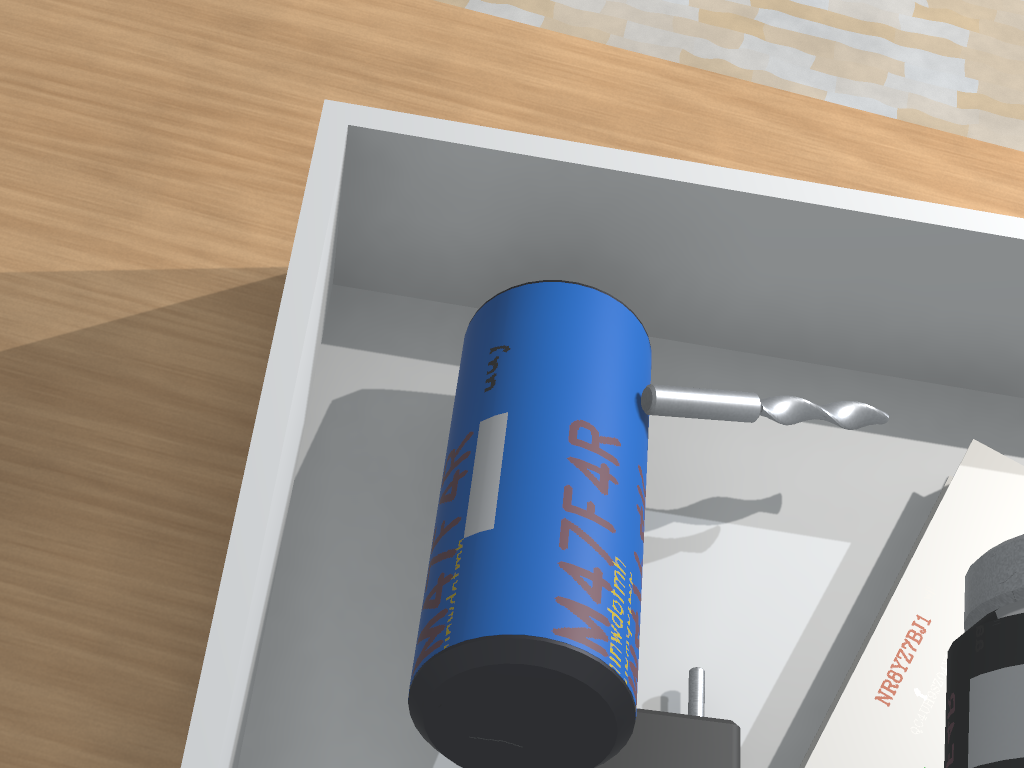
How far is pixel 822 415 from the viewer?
1.660 ft

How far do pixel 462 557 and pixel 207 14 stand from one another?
0.257 meters

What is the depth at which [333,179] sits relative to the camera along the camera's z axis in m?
0.487

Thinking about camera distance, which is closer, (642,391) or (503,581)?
(503,581)

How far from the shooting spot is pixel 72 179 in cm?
56.9

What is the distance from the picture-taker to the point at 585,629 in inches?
16.51

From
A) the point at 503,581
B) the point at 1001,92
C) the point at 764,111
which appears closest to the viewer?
the point at 503,581

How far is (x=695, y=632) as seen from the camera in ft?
1.670

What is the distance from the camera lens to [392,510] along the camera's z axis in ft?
1.696

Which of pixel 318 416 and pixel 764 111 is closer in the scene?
pixel 318 416

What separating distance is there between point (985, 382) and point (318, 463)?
204 mm

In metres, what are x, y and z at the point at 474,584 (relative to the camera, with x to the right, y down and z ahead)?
(-0.009, 0.046, 0.428)

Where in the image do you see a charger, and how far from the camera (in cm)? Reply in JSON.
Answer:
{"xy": [681, 737], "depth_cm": 47.4}

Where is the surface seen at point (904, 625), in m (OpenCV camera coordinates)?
(0.105, 0.064, 0.495)

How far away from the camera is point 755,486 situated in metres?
0.538

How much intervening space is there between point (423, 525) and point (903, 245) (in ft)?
0.507

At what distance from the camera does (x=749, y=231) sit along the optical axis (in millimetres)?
518

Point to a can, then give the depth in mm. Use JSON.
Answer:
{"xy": [538, 536], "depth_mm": 435}

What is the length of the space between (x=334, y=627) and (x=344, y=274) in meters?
0.113
